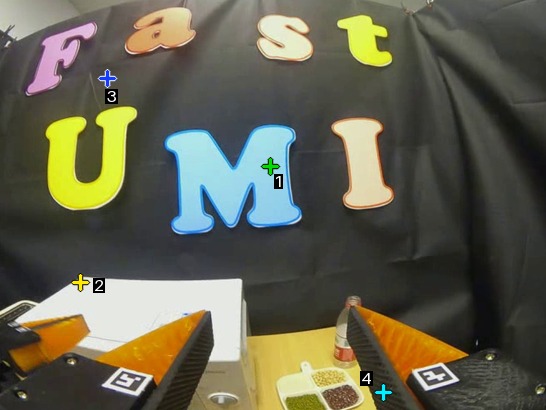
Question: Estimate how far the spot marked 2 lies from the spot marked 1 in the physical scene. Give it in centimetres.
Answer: 58.4 cm.

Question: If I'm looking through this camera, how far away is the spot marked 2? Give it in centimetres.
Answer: 47.6 cm.

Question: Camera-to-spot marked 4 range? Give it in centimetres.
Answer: 7.3 cm.

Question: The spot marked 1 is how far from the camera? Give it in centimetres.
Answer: 68.5 cm.

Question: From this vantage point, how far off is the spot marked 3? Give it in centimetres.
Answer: 57.3 cm.

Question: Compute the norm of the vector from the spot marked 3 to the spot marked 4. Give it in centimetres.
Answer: 87.8 cm.

